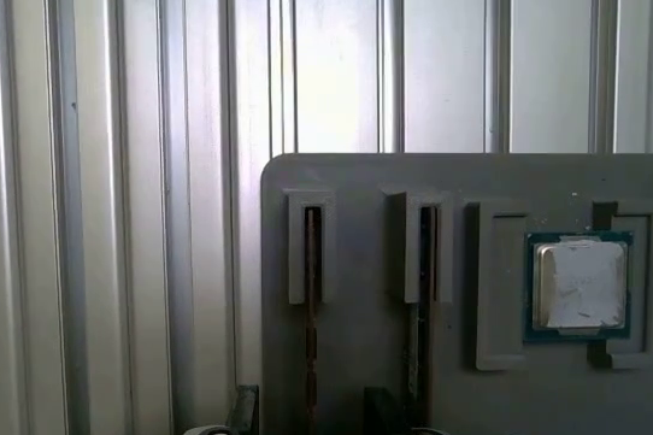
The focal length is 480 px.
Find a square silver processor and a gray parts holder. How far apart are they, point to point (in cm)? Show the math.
Square silver processor: at (580, 272), depth: about 15.7 cm
Gray parts holder: at (584, 399), depth: about 17.2 cm
Difference across the image: about 4.8 cm
Depth difference = 17.2 - 15.7 = 1.5 cm
Straight-line distance = sqrt(difference across the image^2 + depth difference^2) = sqrt(4.8^2 + 1.5^2) = 5.0 cm
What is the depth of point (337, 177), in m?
0.165
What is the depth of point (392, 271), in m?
0.165
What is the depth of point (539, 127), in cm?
17.3
